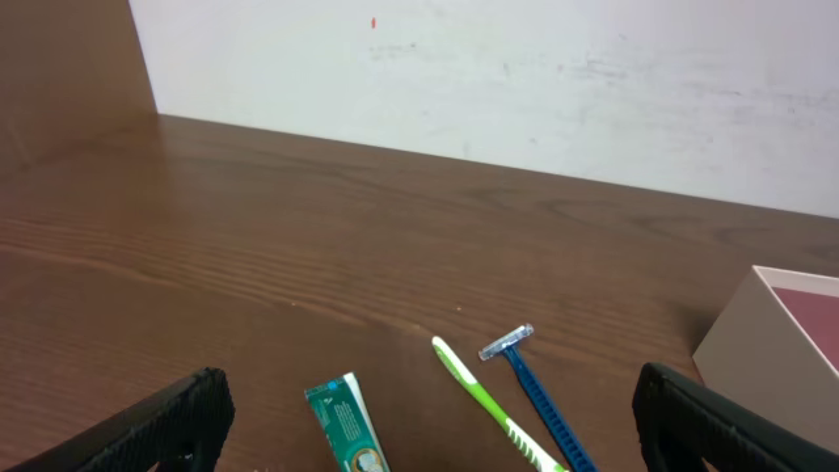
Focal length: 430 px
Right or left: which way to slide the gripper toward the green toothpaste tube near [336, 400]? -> Left
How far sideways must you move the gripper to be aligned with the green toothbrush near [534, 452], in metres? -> Right 0.065 m
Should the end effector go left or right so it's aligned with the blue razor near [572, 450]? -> Right
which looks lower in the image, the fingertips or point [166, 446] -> Point [166, 446]
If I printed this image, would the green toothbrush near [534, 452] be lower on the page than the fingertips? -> Yes
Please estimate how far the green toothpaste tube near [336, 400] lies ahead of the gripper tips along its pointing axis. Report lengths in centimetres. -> Approximately 12.1 cm
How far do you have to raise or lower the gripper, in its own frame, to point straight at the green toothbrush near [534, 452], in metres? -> Down 0.148 m
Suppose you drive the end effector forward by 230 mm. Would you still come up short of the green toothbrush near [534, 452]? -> No
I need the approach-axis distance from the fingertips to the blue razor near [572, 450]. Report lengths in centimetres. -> Approximately 10.0 cm
